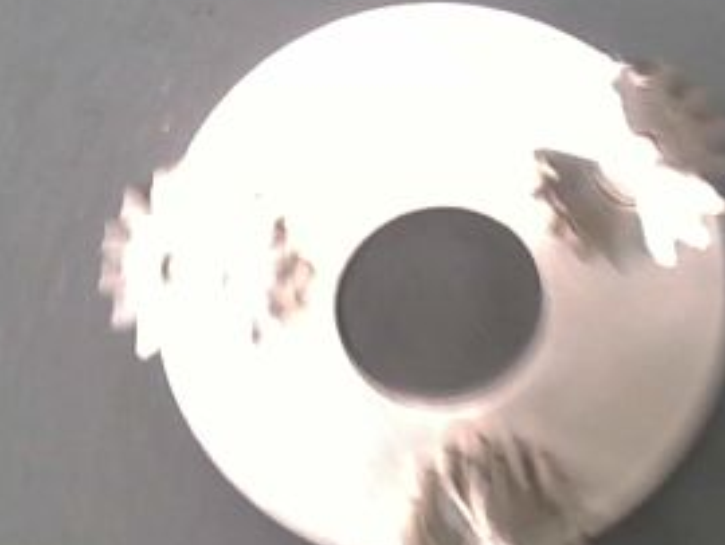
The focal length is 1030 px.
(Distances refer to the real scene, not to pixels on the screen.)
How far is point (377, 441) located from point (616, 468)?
60 millimetres

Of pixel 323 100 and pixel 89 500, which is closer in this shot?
pixel 323 100

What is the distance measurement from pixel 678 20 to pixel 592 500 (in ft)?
0.387

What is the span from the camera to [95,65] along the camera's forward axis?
0.245 meters

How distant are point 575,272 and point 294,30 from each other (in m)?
0.087

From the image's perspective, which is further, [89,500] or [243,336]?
[89,500]

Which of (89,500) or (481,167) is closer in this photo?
(481,167)

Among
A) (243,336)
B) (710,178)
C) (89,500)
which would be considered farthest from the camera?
(89,500)

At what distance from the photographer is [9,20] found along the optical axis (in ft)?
0.799

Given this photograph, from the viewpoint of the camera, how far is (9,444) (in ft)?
0.875

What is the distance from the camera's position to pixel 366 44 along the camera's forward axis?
0.236 metres

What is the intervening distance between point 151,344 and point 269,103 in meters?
0.067

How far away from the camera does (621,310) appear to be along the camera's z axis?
0.249 meters

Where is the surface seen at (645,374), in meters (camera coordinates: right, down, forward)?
(0.070, 0.025, 0.250)

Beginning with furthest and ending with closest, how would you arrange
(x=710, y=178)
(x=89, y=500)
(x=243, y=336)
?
(x=89, y=500), (x=710, y=178), (x=243, y=336)

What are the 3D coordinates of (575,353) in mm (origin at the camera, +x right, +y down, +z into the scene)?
(52, 20, 249)

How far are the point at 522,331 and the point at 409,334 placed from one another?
0.028 m

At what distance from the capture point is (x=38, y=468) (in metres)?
0.268

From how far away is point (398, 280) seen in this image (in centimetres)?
25.1

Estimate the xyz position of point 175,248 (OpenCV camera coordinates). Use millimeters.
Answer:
(-39, -5, 221)

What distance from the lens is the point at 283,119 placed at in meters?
0.240

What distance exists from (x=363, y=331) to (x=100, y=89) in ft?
0.275

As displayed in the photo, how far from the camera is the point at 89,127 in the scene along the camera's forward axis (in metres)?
0.248
